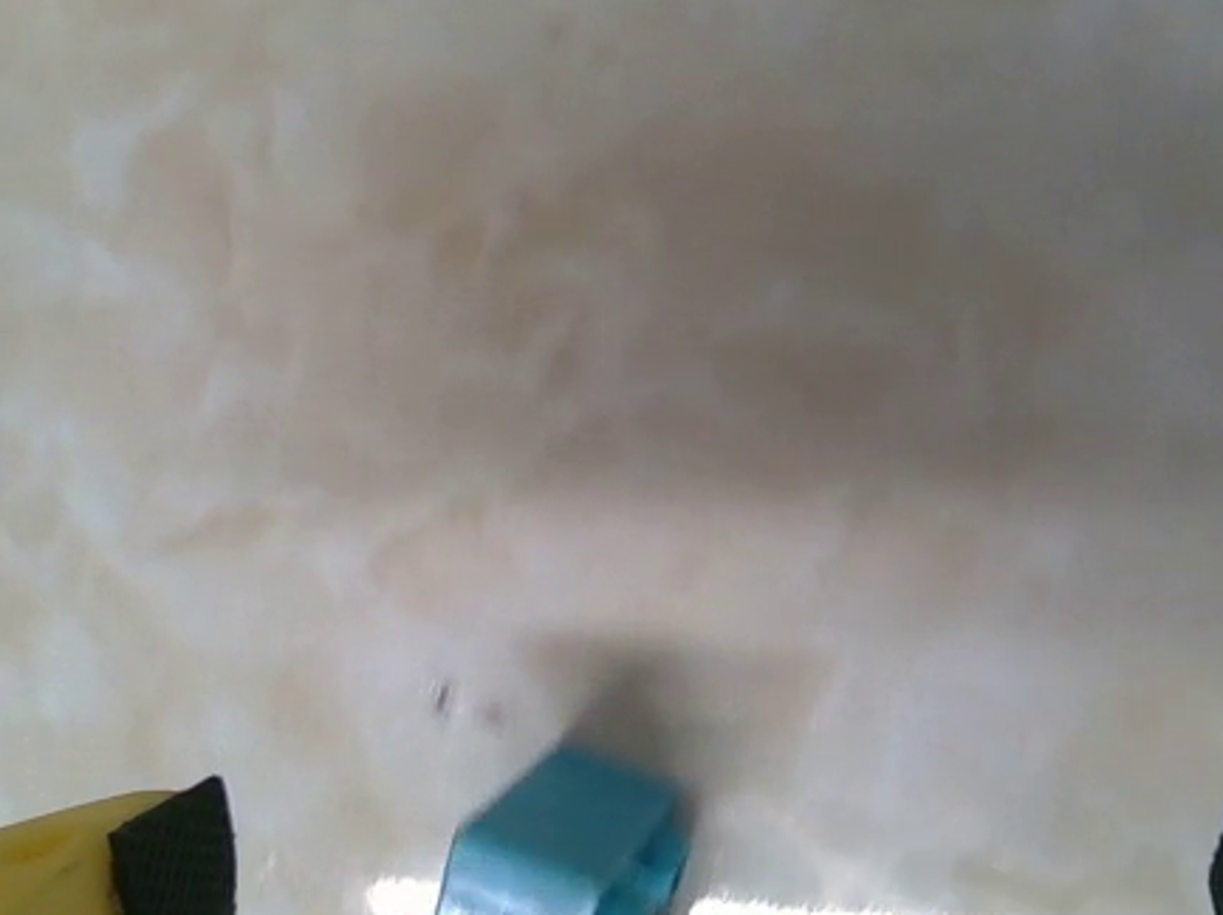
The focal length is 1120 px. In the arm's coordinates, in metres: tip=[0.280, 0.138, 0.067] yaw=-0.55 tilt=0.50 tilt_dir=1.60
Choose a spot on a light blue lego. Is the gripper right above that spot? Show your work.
Light blue lego: at (549, 910)
Where the gripper would land: (840, 673)
Offset right in the picture ~ -0.029 m
Offset up in the picture ~ -0.022 m
Picture right, in the arm's axes = (cos(yaw), sin(yaw)) = (cos(-0.55), sin(-0.55)) = (0.853, -0.523)
Picture up, in the arm's axes = (-sin(yaw), cos(yaw)) = (0.523, 0.853)
Move = offset right * picture right + offset up * picture up = -0.029 * (0.853, -0.523) + (-0.022) * (0.523, 0.853) = (-0.036, -0.004) m
Goal = tip + move = (0.280, 0.138) + (-0.036, -0.004) = (0.244, 0.134) m
Length of the move = sqrt((-0.036)**2 + (-0.004)**2) = 0.036 m
Lined up (within 0.02 m)? 0.036 >= 0.02, so no
